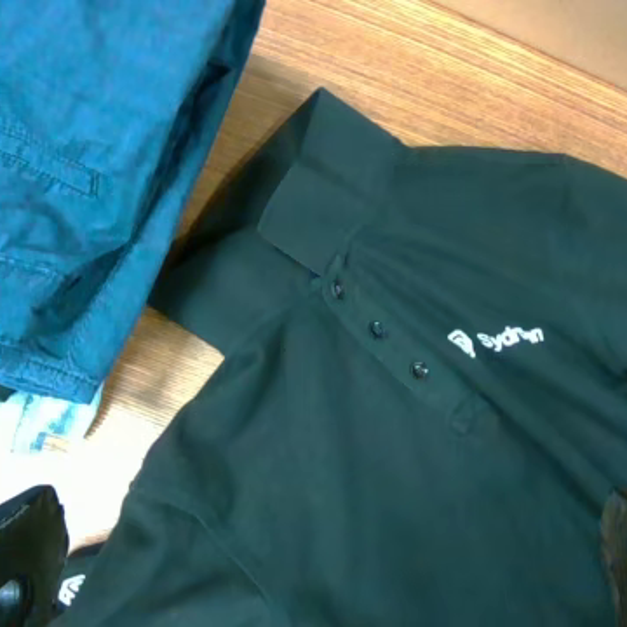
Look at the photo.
> Estimate how far the dark cloth near (389, 464) sits to the left or right of the gripper tips. Round it.
Right by 3 centimeters
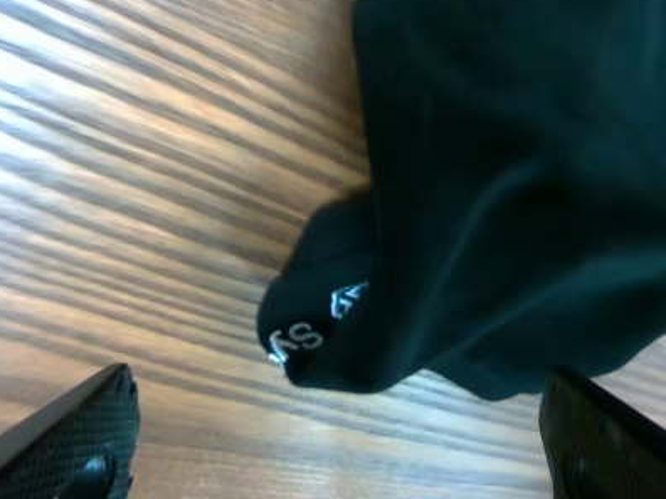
> Estimate how far the black cloth near (618, 44) sits to the left or right of the gripper tips. Round it.
Right by 7 centimeters
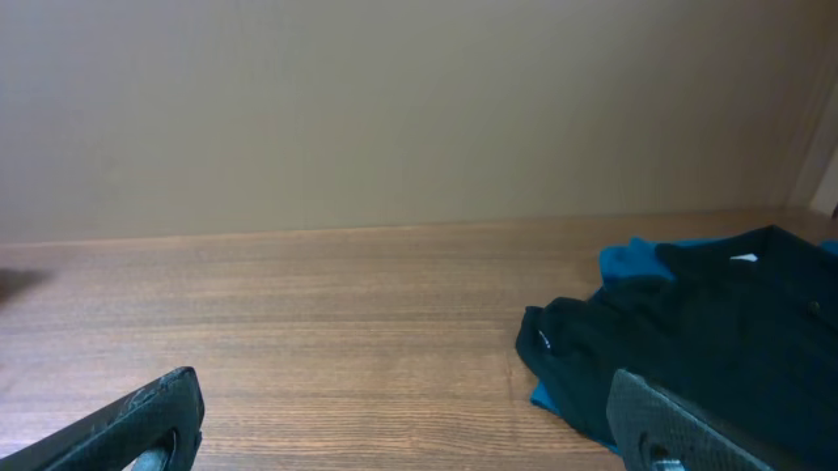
> Estimate how far the black cloth near (726, 331) sits to the left or right of the gripper tips. Round it.
Right by 25 centimeters
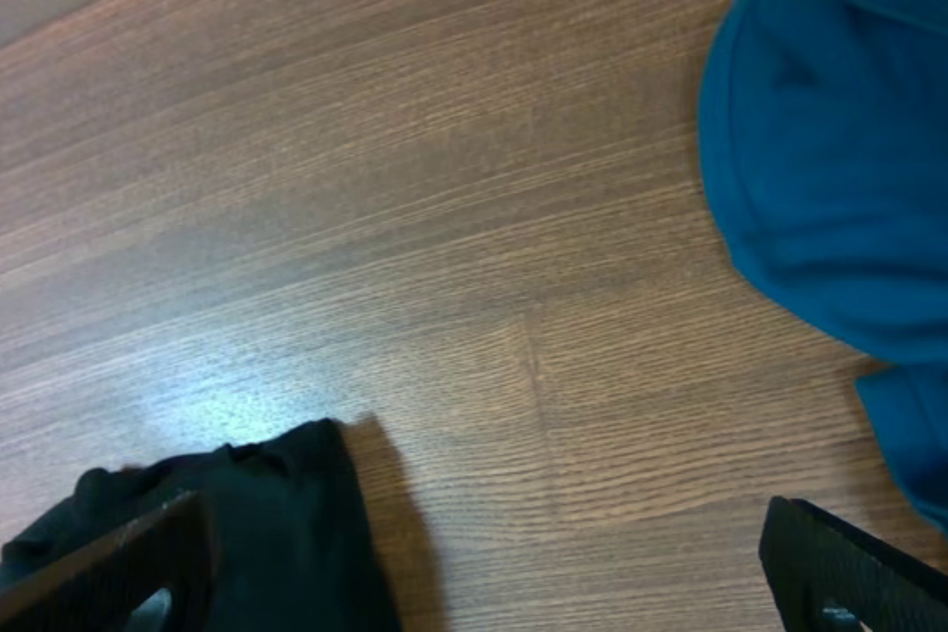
> Estimate how far the blue shirt near (883, 104) sits to the left or right of the gripper tips. Round it.
Right by 15 centimeters
